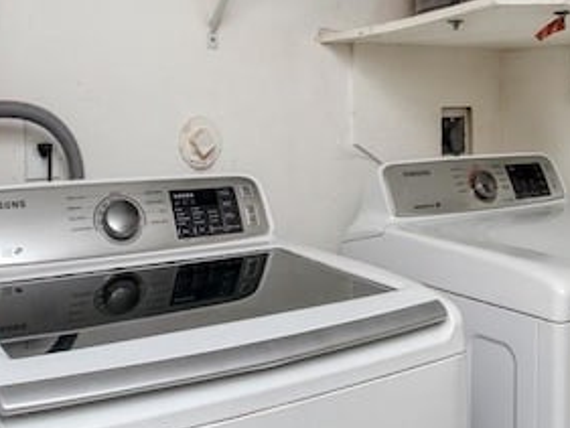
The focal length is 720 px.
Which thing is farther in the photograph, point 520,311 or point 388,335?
point 520,311

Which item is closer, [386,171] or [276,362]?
[276,362]

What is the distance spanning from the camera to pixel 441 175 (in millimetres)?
1818

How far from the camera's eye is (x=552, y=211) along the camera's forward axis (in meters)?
1.87

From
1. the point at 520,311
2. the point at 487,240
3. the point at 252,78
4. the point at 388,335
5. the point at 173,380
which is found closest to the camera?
the point at 173,380

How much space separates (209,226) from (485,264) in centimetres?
58

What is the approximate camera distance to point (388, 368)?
104cm

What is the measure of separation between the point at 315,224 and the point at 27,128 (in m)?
0.79

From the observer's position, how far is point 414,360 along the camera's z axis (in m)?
1.06

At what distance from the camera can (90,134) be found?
5.64 feet

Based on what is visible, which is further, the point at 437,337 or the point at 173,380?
the point at 437,337

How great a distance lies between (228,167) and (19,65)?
1.81 ft

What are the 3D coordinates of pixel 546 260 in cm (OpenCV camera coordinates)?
(50, 9, 134)

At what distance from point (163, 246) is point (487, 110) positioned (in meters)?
1.35

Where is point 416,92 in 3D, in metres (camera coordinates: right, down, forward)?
(0.41, -0.38, 2.18)

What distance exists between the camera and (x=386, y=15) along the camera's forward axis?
212 cm

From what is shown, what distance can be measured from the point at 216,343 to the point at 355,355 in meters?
0.21

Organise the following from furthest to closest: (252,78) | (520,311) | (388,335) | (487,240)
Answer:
(252,78) > (487,240) > (520,311) > (388,335)

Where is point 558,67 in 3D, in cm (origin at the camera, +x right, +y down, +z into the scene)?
(86, -46, 217)

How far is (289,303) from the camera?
118 cm

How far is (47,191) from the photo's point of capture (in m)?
1.43

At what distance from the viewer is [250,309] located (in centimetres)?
115

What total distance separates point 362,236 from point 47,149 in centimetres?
76
